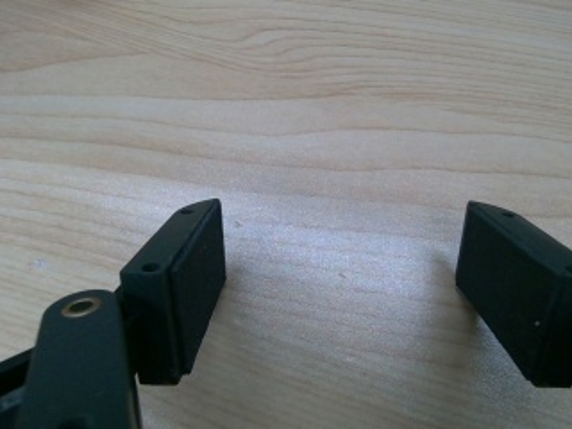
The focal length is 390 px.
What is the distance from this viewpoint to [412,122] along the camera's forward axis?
130mm

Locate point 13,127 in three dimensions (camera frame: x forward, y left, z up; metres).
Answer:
(0.137, 0.092, 0.029)

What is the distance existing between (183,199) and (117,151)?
0.03 meters

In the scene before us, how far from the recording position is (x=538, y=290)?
61 mm

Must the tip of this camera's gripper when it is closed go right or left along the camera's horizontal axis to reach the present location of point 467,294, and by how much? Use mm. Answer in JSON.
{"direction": "right", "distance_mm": 31}

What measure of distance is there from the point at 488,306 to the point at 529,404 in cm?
3.0

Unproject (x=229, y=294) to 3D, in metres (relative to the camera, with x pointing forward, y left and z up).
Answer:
(0.104, 0.015, -0.021)

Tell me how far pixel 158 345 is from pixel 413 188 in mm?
85

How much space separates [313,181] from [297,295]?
0.04m

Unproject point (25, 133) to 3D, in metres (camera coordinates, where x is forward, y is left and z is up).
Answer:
(0.135, 0.087, 0.027)

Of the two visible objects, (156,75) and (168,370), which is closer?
(168,370)

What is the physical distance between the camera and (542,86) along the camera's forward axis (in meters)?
0.14

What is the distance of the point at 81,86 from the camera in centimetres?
14.5

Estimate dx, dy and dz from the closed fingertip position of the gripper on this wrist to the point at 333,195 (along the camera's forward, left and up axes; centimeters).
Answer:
(0.5, 0.2, 1.2)

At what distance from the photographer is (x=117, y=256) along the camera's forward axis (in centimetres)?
11.1

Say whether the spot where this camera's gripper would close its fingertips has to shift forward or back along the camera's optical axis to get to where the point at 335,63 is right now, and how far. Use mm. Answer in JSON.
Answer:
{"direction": "forward", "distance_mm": 34}

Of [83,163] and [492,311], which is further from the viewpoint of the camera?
[83,163]

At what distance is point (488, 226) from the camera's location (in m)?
0.08

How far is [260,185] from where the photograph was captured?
12.0 cm

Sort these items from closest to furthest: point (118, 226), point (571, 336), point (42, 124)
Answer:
point (571, 336)
point (118, 226)
point (42, 124)

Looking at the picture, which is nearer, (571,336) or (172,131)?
(571,336)

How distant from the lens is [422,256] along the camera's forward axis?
0.11 meters

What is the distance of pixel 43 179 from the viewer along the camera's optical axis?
125 mm

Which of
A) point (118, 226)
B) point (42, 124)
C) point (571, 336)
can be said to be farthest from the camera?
point (42, 124)

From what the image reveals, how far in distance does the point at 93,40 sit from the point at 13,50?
30 millimetres

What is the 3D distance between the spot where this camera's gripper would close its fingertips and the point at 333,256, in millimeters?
7
